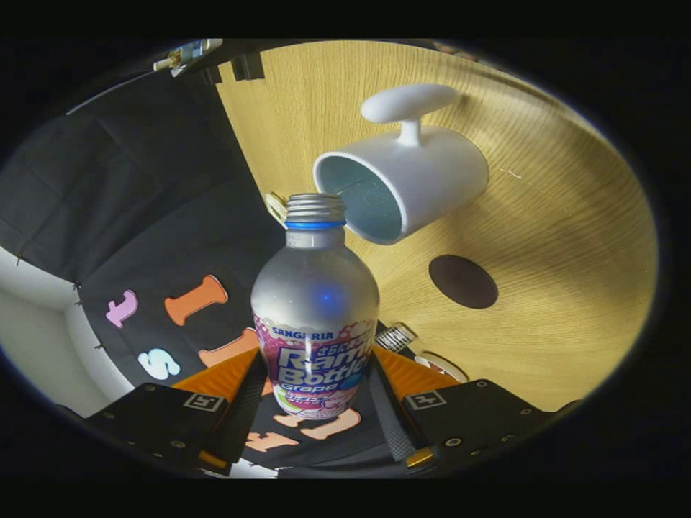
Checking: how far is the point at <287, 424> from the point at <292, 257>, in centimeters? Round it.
77 cm
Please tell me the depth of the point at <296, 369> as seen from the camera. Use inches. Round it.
4 in
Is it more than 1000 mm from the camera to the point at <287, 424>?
nope
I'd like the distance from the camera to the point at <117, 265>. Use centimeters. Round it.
51 cm
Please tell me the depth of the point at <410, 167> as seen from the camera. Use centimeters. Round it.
9 cm
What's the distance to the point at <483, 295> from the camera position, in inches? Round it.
8 in
